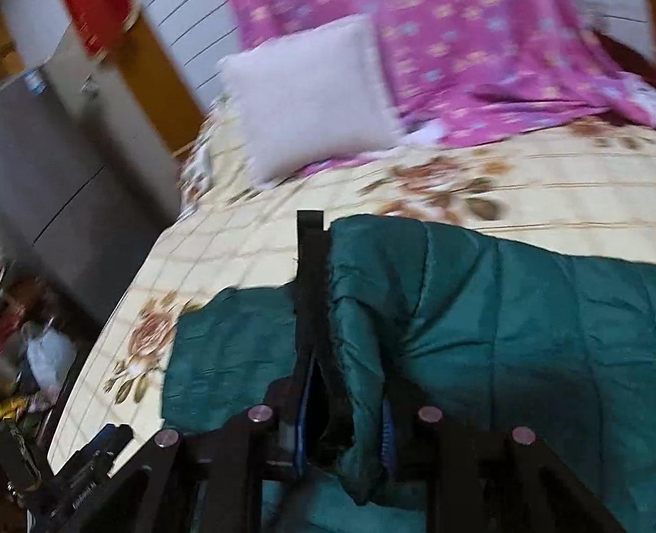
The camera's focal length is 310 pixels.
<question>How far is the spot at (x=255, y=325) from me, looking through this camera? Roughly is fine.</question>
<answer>About 35 cm from the camera.</answer>
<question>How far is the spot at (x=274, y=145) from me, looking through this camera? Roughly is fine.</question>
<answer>About 72 cm from the camera.</answer>
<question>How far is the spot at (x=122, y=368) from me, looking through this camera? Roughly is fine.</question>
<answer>About 51 cm from the camera.</answer>
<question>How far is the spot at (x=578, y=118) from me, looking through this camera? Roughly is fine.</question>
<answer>About 49 cm from the camera.</answer>
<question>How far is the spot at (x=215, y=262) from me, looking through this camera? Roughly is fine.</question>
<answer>About 61 cm from the camera.</answer>
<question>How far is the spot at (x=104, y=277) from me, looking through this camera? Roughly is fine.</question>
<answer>About 123 cm from the camera.</answer>
